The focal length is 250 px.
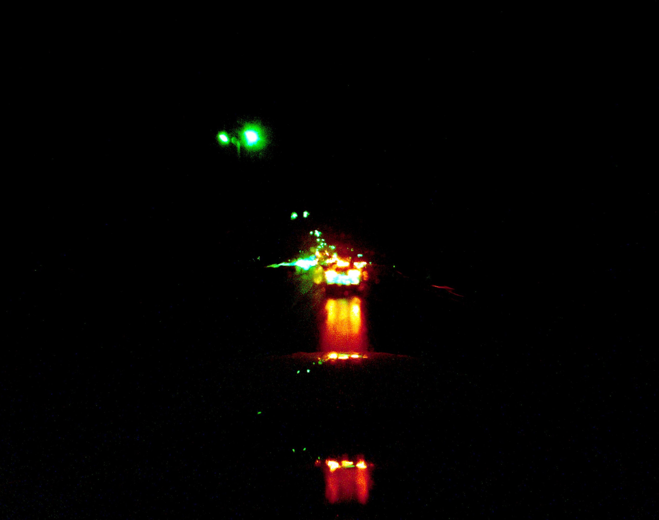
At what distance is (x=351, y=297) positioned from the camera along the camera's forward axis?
37.7ft

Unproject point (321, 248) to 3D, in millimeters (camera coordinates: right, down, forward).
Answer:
(-3959, -2950, 77382)

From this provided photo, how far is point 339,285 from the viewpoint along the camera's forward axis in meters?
11.6

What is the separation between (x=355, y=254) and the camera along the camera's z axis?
74.1 m

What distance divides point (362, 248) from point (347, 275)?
62.9 meters

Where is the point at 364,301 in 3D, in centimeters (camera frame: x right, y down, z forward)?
(111, 156, 906)

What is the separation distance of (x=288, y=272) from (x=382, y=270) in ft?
38.1

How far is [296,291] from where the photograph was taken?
1241 cm

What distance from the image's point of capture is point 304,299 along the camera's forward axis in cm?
968

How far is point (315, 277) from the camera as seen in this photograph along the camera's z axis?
253ft

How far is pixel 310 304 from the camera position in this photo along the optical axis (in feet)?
27.8

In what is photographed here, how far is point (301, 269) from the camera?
4062 centimetres

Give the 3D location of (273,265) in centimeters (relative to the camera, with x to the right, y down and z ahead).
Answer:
(-639, 78, 2621)

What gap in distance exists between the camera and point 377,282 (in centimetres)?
1622
